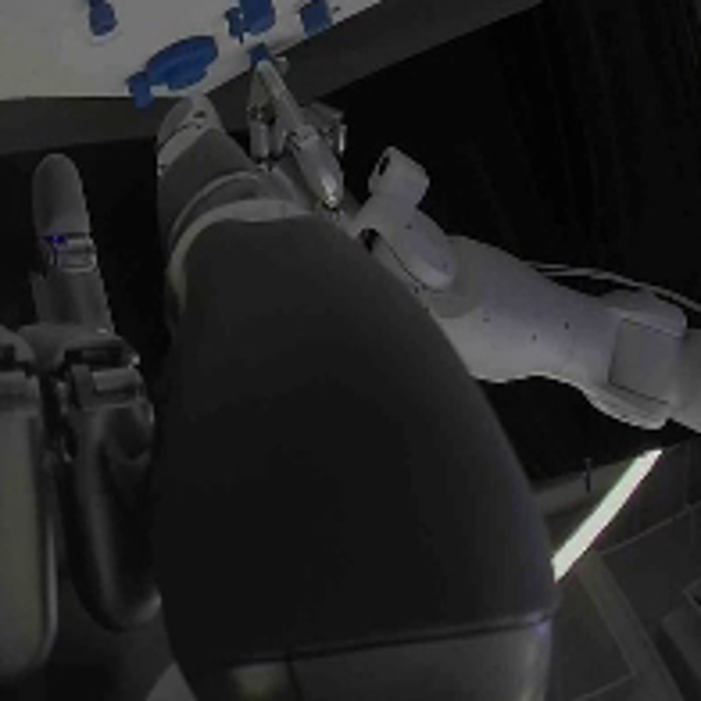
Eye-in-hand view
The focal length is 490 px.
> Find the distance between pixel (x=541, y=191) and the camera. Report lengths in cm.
Approximately 136.4 cm.
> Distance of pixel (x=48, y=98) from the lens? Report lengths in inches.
Approximately 12.0 in.
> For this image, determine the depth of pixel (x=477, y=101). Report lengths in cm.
Approximately 128.2 cm.
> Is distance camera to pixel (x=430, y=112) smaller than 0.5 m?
Nope.
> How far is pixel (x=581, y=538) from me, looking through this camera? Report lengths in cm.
Approximately 173.4 cm.
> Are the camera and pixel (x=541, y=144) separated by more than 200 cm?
Nope.
